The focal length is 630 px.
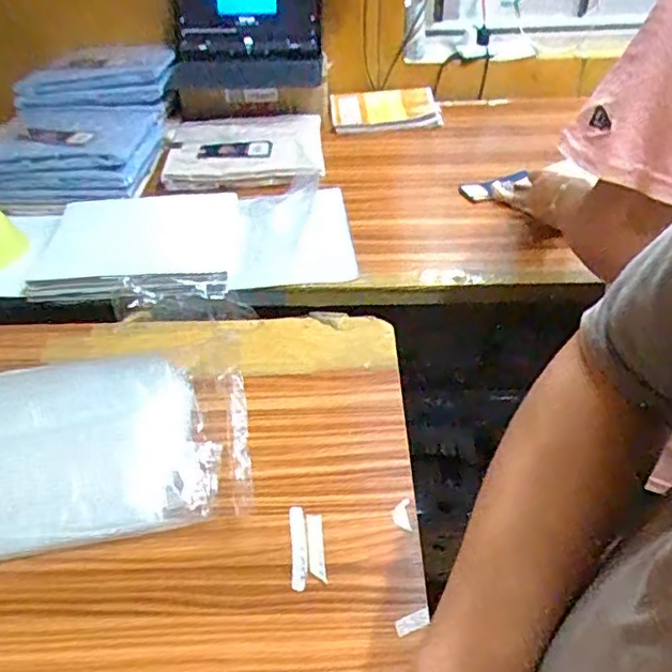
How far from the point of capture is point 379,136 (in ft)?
3.821

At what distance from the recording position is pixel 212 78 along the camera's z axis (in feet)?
3.599

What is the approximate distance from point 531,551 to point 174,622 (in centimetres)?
29.1

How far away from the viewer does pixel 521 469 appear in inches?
15.02

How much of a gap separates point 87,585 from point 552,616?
0.369 m

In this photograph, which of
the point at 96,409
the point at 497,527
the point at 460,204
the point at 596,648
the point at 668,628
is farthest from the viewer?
the point at 460,204

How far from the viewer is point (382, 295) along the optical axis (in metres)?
0.828

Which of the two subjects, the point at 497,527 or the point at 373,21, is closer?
the point at 497,527

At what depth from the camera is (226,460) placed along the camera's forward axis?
60.5cm

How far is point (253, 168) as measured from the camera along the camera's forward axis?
1027 millimetres

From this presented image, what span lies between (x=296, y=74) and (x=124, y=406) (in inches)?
31.56

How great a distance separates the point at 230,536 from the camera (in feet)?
1.807

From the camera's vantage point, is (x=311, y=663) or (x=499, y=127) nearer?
(x=311, y=663)

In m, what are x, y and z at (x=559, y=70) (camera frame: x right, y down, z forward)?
(0.443, -0.528, 1.256)

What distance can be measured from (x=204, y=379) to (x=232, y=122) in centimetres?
57.9

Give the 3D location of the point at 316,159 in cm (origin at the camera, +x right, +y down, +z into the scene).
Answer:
(-3.4, -30.4, 109.3)

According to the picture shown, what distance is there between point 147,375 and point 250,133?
58.5cm

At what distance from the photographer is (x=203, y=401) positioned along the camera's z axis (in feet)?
2.207

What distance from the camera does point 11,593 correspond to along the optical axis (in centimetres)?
51.5

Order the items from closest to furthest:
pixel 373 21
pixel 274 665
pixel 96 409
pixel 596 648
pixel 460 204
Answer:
pixel 596 648, pixel 274 665, pixel 96 409, pixel 460 204, pixel 373 21

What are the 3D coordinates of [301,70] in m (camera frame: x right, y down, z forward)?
(-0.065, -0.494, 1.174)

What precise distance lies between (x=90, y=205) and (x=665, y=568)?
87.6cm

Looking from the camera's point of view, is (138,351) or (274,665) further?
(138,351)
